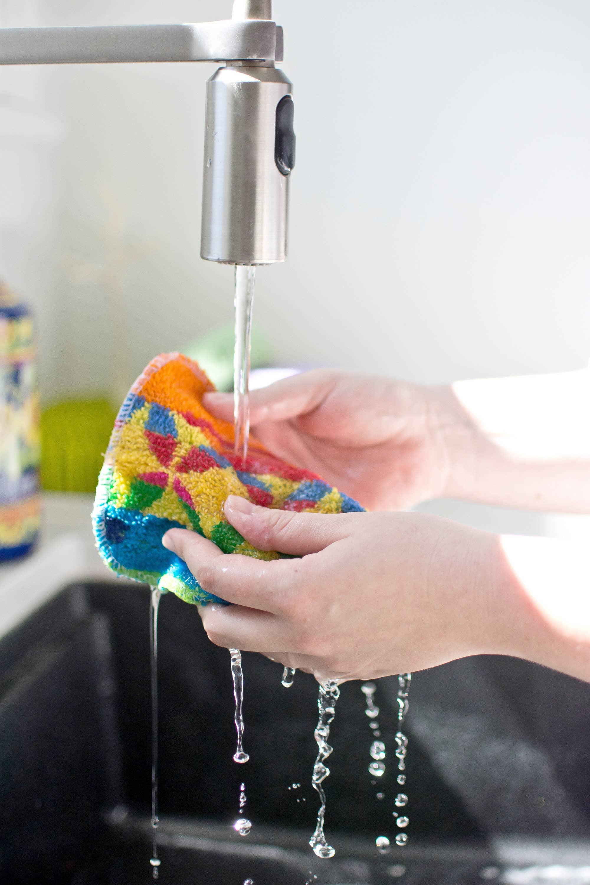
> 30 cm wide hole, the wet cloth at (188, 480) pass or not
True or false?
true
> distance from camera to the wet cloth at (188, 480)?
54.8 cm
